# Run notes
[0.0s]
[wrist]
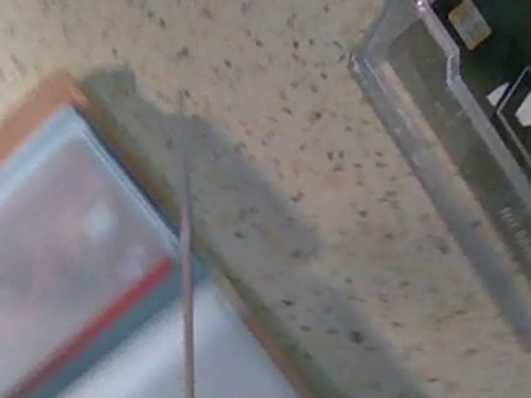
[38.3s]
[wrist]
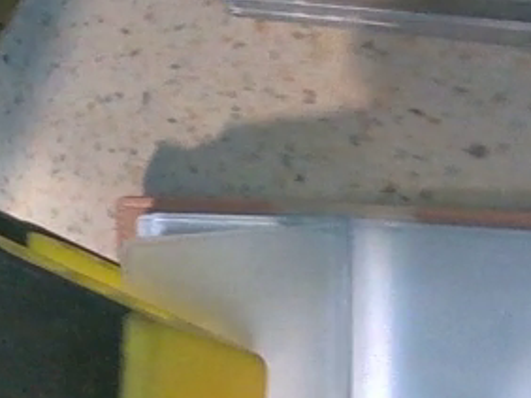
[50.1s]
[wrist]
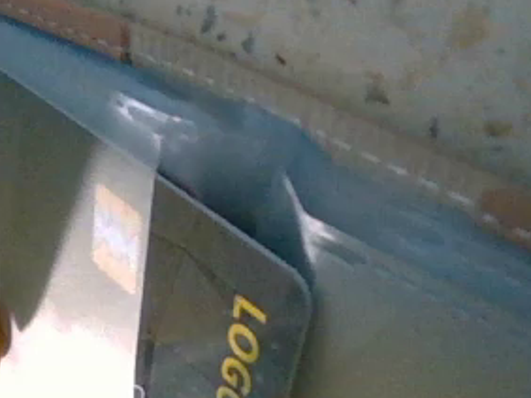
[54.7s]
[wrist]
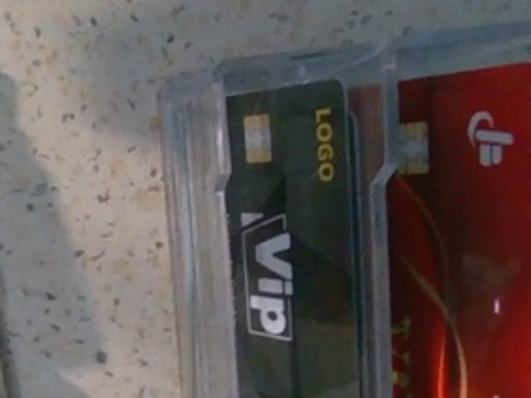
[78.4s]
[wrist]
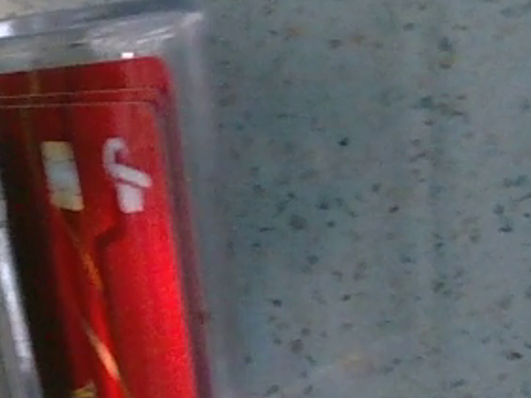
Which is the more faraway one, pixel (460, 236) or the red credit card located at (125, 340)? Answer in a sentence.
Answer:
Between pixel (460, 236) and the red credit card located at (125, 340), the greater distance from the camera belongs to pixel (460, 236).
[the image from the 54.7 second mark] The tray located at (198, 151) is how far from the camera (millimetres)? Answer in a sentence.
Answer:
The camera sees the tray located at (198, 151) at a depth of 202 mm.
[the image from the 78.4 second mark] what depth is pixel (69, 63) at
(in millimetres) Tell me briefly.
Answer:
Pixel (69, 63) is at a depth of 106 mm.
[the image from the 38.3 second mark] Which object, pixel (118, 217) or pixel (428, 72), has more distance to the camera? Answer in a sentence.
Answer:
Of the two, pixel (118, 217) and pixel (428, 72), the farther is pixel (118, 217).
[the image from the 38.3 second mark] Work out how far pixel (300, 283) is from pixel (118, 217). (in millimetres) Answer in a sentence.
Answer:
The real-world distance between pixel (300, 283) and pixel (118, 217) is approximately 79 mm.
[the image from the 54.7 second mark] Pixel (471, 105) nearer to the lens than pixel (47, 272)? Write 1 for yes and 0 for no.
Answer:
1
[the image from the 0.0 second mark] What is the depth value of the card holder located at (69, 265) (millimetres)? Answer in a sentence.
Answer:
The card holder located at (69, 265) appears at a camera distance of 229 mm.
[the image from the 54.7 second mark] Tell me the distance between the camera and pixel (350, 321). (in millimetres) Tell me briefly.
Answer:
Pixel (350, 321) lies at roughly 159 mm from the camera.
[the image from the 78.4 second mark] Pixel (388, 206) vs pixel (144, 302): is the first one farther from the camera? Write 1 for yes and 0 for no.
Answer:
1
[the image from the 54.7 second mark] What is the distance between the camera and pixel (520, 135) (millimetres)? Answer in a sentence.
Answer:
From where the picture was taken, pixel (520, 135) is about 145 mm away.
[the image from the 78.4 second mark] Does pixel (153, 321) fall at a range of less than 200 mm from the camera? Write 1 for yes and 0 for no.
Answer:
1
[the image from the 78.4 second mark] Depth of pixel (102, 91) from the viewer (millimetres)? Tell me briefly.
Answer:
The z-distance from the camera to pixel (102, 91) is 102 mm.
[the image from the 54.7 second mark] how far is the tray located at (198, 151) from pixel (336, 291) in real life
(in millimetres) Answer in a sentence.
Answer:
The distance separating pixel (336, 291) and the tray located at (198, 151) is roughly 62 mm.
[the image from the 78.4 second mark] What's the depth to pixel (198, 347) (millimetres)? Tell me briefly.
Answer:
The distance from the camera to pixel (198, 347) is 103 mm.
